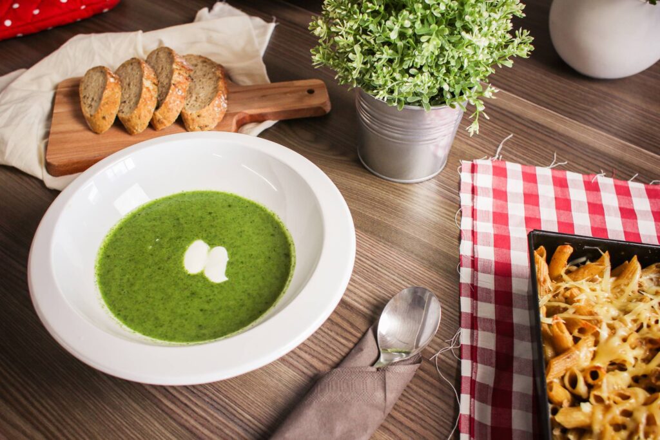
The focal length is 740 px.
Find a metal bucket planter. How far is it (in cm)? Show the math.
Location: (404, 139)
Edges: (360, 133), (450, 145)
Size in the image = sqrt((450 - 360)^2 + (145 - 133)^2) = 91 px
Real size ≈ 8.6 cm
Depth = focal length * real size / size in the image = 740 * 8.6 / 91 = 69.9 cm
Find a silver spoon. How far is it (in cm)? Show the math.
Location: (407, 325)
Edges: (381, 366), (428, 290)
Size in the image = sqrt((428 - 381)^2 + (366 - 290)^2) = 89 px
Real size ≈ 7.5 cm
Depth = focal length * real size / size in the image = 740 * 7.5 / 89 = 62.4 cm
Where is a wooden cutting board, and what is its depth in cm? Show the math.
Location: (240, 111)
Edges: (49, 141), (327, 93)
Size in the image = sqrt((327 - 49)^2 + (141 - 93)^2) = 282 px
Real size ≈ 30.6 cm
Depth = focal length * real size / size in the image = 740 * 30.6 / 282 = 80.3 cm
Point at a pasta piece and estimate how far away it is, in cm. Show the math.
Location: (542, 272)
Edges: (539, 247), (544, 296)
Size in the image = sqrt((544 - 539)^2 + (296 - 247)^2) = 49 px
Real size ≈ 3.9 cm
Depth = focal length * real size / size in the image = 740 * 3.9 / 49 = 58.9 cm
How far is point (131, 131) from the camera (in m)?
0.776
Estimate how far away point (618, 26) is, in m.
0.792
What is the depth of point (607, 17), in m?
0.788
